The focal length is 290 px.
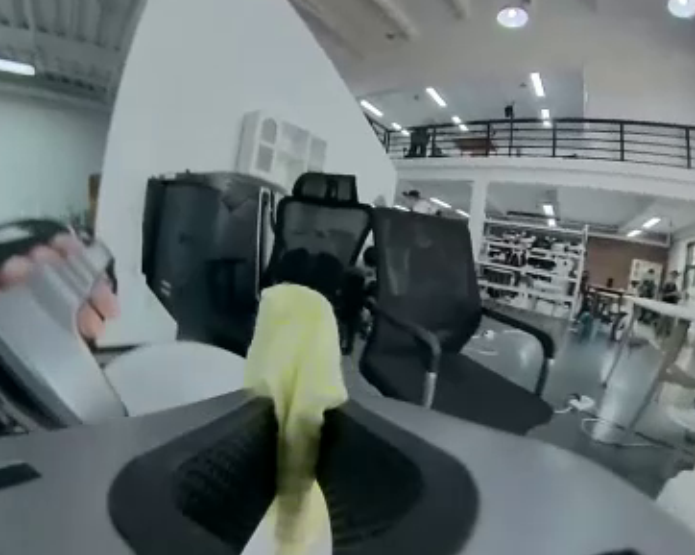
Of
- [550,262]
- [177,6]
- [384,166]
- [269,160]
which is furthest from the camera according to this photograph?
[550,262]

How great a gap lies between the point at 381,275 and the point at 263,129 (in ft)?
7.211

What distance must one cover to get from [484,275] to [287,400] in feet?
20.930

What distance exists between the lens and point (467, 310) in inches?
43.59

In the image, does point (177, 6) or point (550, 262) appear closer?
point (177, 6)

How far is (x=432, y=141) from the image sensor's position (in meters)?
6.084

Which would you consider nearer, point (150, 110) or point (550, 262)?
point (150, 110)

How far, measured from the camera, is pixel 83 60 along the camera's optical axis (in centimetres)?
190.1

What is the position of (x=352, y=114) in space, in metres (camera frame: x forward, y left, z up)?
(3.456, -0.109, 2.133)

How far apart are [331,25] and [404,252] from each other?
6675 millimetres

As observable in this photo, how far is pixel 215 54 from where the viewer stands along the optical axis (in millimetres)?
1896

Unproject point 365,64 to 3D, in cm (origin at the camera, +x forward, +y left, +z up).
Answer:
(611.4, -60.4, 526.0)

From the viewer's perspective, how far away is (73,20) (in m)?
1.389

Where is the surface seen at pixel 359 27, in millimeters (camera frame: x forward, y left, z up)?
(5345, -479, 5758)

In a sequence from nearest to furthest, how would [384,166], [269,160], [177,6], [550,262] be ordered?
[177,6] < [269,160] < [384,166] < [550,262]

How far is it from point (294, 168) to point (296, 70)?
3.717ft

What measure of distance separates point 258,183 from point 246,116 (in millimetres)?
1540

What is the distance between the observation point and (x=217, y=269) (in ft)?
4.030

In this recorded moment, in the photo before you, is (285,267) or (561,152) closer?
(285,267)

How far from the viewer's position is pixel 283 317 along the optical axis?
0.110 m

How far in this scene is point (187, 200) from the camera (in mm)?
1243

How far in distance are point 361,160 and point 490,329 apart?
2714mm

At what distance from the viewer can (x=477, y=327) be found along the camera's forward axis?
1139mm
